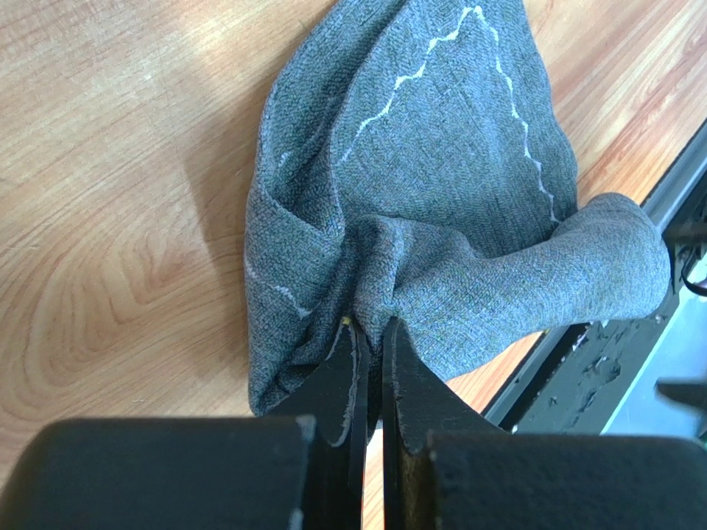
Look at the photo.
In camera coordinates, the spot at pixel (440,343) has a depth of 0.154 m.
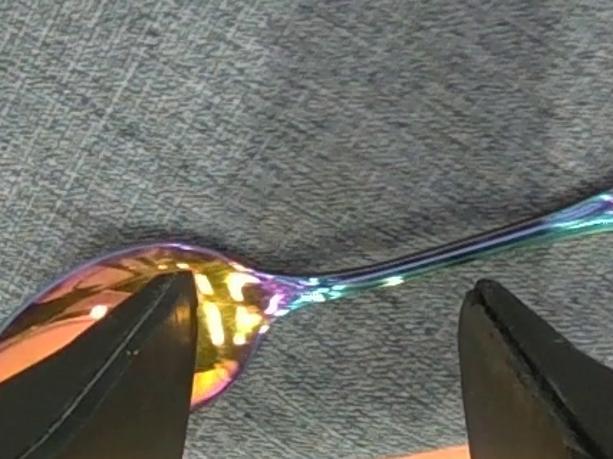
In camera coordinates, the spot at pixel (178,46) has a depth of 0.151 m.
